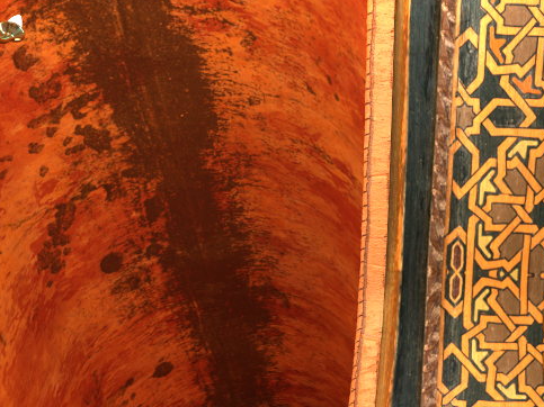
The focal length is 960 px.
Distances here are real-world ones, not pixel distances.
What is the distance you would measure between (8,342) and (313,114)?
6.48 feet

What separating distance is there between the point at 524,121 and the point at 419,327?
835 millimetres

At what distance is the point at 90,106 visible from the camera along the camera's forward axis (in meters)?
5.43

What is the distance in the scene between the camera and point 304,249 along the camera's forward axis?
6271 millimetres

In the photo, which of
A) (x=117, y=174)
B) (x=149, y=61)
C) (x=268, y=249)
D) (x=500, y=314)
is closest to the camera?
(x=500, y=314)

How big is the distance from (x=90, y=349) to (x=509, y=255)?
139 inches

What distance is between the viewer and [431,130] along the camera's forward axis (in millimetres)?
3527

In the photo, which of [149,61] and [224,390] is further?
[224,390]

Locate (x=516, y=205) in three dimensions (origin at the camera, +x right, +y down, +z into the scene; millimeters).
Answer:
(880, -7, 3489)

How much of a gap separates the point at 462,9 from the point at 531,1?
0.24 metres

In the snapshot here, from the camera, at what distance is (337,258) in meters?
6.09

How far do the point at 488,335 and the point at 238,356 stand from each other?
4.03 m

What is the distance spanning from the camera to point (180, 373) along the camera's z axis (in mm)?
7139

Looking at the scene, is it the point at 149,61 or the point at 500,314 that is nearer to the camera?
the point at 500,314

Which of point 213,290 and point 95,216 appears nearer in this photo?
point 95,216

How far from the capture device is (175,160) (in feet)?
19.3

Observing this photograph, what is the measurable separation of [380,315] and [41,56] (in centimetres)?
241

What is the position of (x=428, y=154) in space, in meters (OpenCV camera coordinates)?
(0.56, -0.18, 3.54)

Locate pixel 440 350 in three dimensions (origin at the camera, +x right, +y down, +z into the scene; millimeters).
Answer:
(600, 522, 3423)

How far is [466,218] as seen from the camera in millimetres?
3524

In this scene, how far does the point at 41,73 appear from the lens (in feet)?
16.9

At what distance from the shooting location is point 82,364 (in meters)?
6.27

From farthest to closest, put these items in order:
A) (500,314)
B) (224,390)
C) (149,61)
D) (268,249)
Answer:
(224,390)
(268,249)
(149,61)
(500,314)
